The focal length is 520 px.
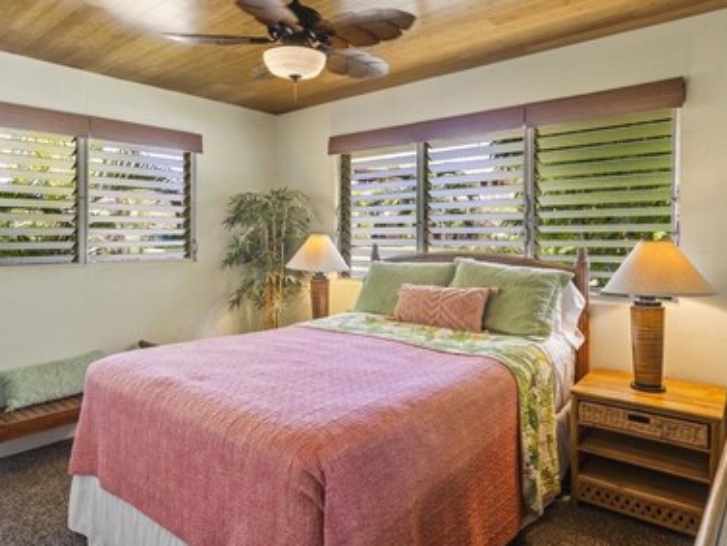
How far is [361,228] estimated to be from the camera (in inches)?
173

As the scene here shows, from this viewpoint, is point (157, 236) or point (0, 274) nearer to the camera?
point (0, 274)

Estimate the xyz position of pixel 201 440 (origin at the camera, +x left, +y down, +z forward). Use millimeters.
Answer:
(519, 532, 1735)

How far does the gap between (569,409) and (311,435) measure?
1.62 metres

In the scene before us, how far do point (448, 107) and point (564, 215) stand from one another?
1.19 m

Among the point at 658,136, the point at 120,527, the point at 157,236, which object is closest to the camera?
the point at 120,527

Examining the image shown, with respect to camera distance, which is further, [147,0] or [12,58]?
[12,58]

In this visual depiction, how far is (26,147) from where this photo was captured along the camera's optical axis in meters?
3.40

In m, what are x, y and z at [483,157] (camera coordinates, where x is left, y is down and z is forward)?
(-0.84, -0.82, 3.56)

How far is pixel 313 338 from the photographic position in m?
2.81

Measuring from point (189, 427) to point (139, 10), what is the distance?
2111 mm

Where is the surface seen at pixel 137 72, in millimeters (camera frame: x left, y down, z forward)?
(1606, -1441, 3615)

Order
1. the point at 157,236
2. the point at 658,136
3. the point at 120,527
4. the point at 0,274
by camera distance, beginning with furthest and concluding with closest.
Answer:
the point at 157,236, the point at 0,274, the point at 658,136, the point at 120,527

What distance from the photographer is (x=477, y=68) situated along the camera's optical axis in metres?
3.52

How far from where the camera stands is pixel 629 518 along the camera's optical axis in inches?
97.5

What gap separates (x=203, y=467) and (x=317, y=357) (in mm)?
766

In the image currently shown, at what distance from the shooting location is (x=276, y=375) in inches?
82.7

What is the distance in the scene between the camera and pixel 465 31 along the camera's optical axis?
2.88 m

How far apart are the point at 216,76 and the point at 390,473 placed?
3139 mm

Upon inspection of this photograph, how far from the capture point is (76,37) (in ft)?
9.71

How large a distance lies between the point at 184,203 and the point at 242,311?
109 centimetres

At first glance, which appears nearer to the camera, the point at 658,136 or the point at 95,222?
the point at 658,136

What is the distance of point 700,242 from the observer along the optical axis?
8.90 feet
